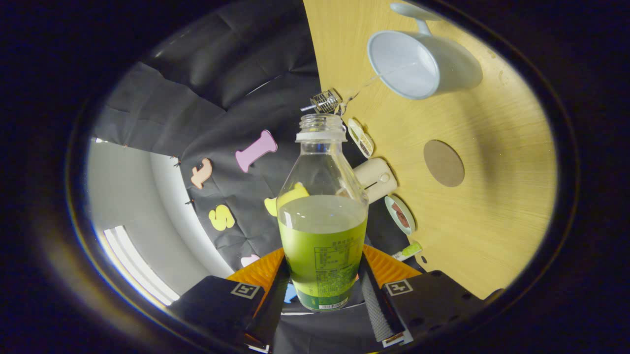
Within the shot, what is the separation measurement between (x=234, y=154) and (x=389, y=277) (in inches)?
39.39

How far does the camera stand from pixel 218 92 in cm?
66.8

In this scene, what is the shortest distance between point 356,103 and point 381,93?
8.14 inches

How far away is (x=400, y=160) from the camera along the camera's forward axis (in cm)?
45.3

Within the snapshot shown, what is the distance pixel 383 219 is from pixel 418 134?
0.59m

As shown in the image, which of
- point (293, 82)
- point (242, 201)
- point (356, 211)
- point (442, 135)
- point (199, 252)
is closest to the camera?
point (356, 211)

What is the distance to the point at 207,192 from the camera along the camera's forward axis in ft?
3.10

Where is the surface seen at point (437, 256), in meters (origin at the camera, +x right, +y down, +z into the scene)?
(0.493, 0.368, 0.438)

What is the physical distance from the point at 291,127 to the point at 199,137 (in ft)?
2.50

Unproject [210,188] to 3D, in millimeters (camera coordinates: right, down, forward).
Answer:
(-775, 68, 934)

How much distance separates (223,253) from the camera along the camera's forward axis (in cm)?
99.5

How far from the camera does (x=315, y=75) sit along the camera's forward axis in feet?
2.36

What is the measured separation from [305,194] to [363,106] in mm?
496

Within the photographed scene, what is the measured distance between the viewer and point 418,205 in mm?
479

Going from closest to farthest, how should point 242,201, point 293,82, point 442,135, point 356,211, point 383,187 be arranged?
1. point 356,211
2. point 442,135
3. point 383,187
4. point 293,82
5. point 242,201

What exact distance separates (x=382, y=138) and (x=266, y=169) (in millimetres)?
623

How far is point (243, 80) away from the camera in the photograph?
0.68 meters

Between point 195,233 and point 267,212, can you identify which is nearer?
point 267,212

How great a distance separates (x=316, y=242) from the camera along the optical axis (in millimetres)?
88

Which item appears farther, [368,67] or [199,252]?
[199,252]

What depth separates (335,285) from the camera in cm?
9.8

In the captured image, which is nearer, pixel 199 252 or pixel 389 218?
pixel 389 218

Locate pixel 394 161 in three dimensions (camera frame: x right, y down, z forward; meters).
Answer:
(0.260, -0.075, 0.506)
